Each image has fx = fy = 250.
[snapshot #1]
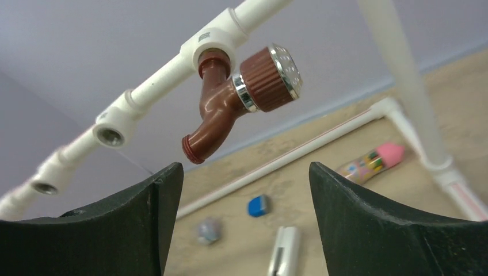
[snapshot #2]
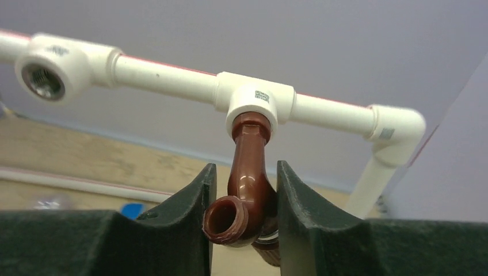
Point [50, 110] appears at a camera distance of 0.74 m.
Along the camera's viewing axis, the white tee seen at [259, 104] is 0.17 m out.
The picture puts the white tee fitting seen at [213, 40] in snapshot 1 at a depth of 0.20 m.
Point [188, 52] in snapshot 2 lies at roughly 0.58 m from the camera.
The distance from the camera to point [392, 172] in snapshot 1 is 0.45 m.
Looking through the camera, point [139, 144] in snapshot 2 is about 0.73 m away.
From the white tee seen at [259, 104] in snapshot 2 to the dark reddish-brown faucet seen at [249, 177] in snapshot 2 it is 0.06 m.
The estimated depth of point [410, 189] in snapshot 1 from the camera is 0.41 m.
